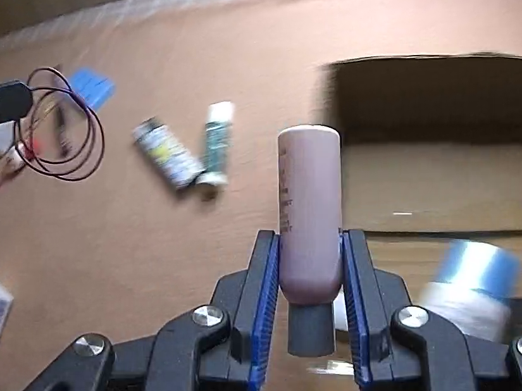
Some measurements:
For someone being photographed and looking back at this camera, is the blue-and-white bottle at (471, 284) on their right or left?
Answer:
left
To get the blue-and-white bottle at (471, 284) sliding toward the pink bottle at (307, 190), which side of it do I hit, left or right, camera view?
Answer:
right
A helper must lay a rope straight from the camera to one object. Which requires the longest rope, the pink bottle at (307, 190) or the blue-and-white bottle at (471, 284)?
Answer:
the blue-and-white bottle
